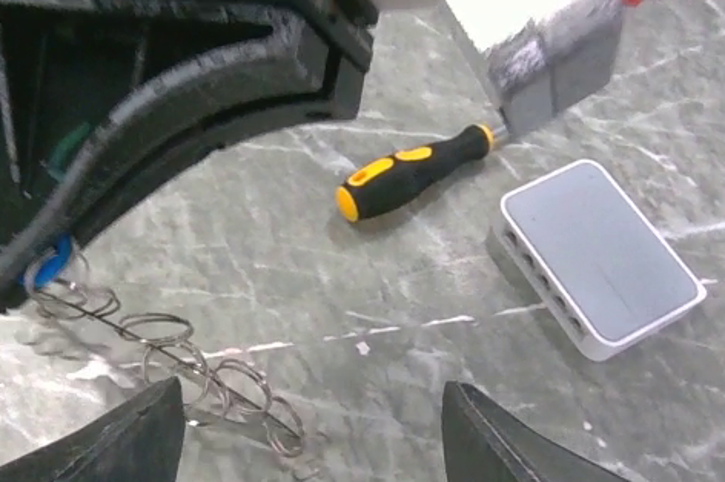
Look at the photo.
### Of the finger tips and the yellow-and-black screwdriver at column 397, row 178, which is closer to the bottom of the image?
The finger tips are nearer the bottom of the image than the yellow-and-black screwdriver at column 397, row 178.

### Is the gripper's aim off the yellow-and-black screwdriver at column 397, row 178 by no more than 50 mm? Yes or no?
no

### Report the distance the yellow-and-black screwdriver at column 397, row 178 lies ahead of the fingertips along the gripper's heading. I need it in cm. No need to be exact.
Along where the gripper points, the separation between its tips and the yellow-and-black screwdriver at column 397, row 178 is 21 cm.

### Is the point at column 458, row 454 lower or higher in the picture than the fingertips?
In the picture, the point at column 458, row 454 appears lower than the fingertips.

